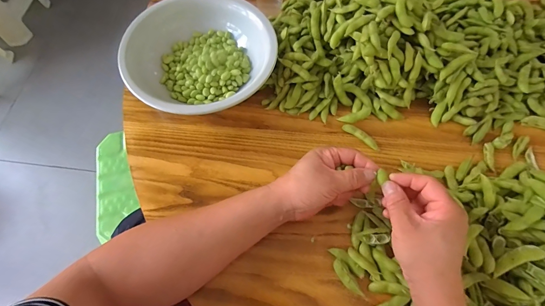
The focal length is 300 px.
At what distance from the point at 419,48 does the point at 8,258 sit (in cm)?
150.1

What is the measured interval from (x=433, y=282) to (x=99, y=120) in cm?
159.8

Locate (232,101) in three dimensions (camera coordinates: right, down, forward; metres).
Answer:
(-0.053, -0.068, 0.392)

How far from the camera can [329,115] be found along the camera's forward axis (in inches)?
18.01

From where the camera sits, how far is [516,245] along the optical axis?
1.151 ft

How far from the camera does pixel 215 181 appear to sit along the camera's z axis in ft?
1.358

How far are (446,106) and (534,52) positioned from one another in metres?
0.180

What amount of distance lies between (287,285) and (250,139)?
0.199 meters

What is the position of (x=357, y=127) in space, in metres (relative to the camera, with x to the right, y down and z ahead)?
(0.124, -0.039, 0.447)

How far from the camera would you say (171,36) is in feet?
1.538

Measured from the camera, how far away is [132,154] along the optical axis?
0.428 m

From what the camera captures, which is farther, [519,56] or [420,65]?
[519,56]

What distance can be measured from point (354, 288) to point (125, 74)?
15.95 inches

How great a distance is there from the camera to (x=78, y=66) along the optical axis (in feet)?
4.701

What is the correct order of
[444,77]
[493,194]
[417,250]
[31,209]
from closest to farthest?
[417,250], [493,194], [444,77], [31,209]

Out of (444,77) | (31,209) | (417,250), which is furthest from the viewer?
(31,209)

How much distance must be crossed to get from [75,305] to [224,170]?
0.219m

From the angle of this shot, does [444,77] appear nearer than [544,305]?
No

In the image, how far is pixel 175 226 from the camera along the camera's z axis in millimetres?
332

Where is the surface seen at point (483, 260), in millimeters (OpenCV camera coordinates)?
(233, 119, 351)

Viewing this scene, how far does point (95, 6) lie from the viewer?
63.32 inches

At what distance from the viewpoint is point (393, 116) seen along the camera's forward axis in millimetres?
451

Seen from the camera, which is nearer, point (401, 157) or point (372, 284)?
point (372, 284)
